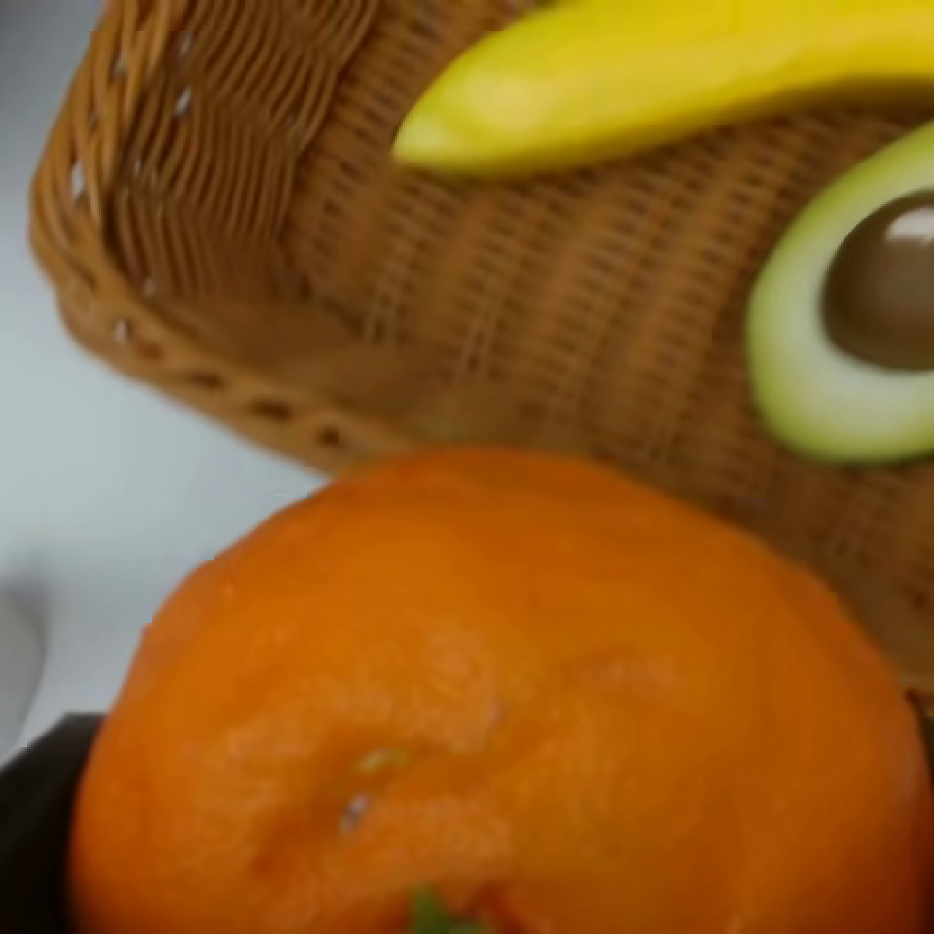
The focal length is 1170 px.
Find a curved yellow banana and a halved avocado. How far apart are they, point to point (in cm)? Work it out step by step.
Curved yellow banana: pixel (715, 78), depth ≈ 25.0 cm
Halved avocado: pixel (923, 320), depth ≈ 23.4 cm
Gap across the image ≈ 6.5 cm
Depth gap = 25.0 − 23.4 = 1.6 cm
Total distance = √(gap across the image² + depth gap²) = √(6.5² + 1.6²) = 6.7 cm
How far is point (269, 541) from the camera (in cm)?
9.6
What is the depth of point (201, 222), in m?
0.245
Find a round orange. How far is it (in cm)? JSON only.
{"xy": [504, 701], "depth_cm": 8.1}
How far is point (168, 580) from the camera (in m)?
0.283
